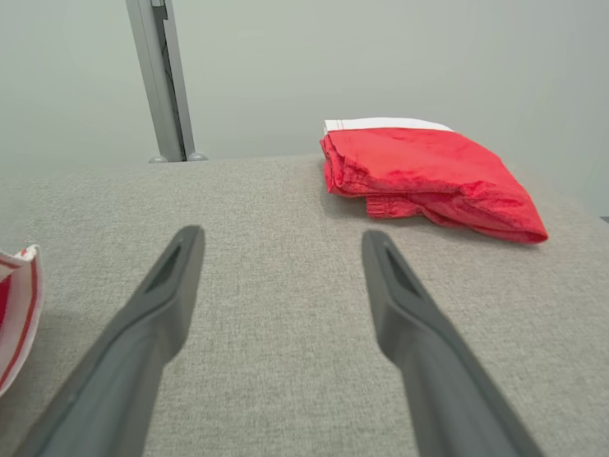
Point (251,34) lies at roughly 60.1 cm from the camera.
Point (522,337) lies at roughly 22.5 cm from the camera.
Point (302,413) lies at roughly 18.7 cm from the camera.
